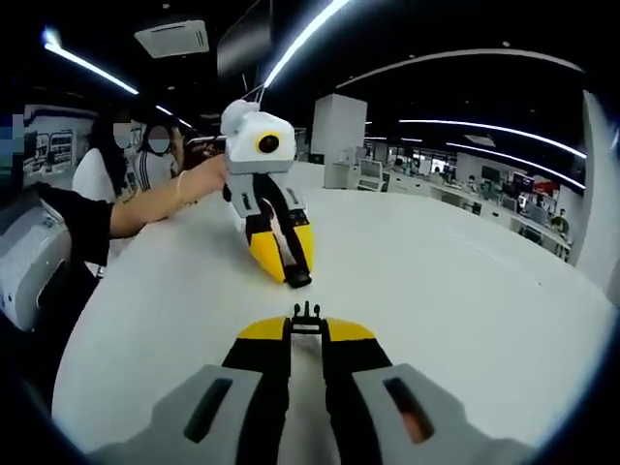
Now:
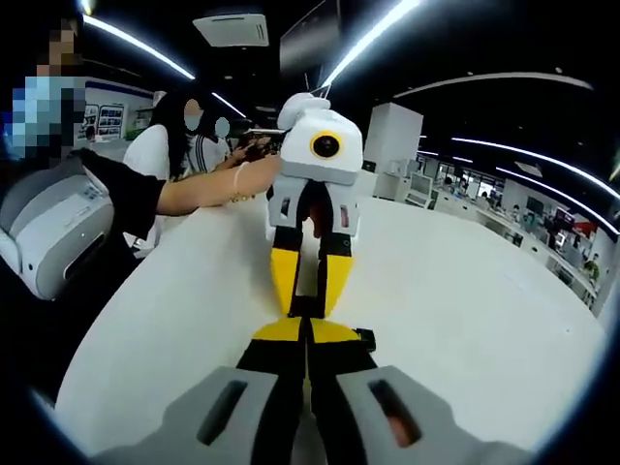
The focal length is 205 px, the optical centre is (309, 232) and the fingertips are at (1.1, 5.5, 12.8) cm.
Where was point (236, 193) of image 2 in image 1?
[180, 202]
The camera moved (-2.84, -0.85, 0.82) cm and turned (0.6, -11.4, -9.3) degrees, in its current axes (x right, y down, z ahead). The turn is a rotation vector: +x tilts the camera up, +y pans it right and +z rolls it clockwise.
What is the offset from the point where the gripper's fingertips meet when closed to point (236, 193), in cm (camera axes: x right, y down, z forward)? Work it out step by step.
In image 1: (180, 202)
Lens distortion: too large to triangulate
Depth ≈ 32.4 cm
Right of the camera ≈ -12.1 cm
Down from the camera ≈ -6.6 cm
Offset = (right, down, depth) − fingertips = (-12.1, -6.6, 32.4) − (1.1, 5.5, 12.8) = (-13.2, -12.1, 19.6) cm
Between the fingers? no
